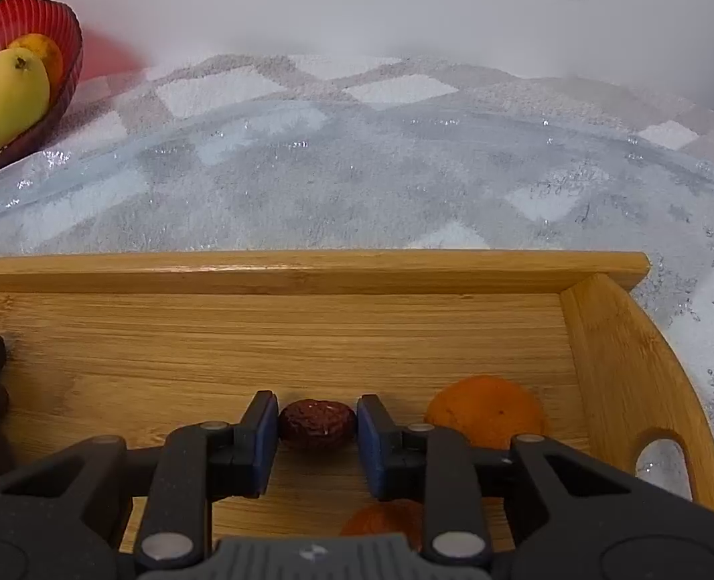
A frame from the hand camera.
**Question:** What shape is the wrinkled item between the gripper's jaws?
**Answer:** Oval

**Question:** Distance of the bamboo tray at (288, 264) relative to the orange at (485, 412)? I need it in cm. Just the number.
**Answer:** 10.4

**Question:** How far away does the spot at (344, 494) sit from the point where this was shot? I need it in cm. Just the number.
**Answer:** 16.2

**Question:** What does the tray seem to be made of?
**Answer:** Bamboo or wood

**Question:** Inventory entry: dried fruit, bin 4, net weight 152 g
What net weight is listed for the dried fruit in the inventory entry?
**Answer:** 152 g

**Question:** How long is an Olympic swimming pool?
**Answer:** 50 metres

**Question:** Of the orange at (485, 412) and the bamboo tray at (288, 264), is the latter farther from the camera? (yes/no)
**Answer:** yes

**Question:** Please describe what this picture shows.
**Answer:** A black gripper holds a small wrinkled dark red item over a tray with orange fruit on it, while a red bowl of fruit sits on the patterned cloth behind.

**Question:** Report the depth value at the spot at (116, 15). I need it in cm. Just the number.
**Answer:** 42.9

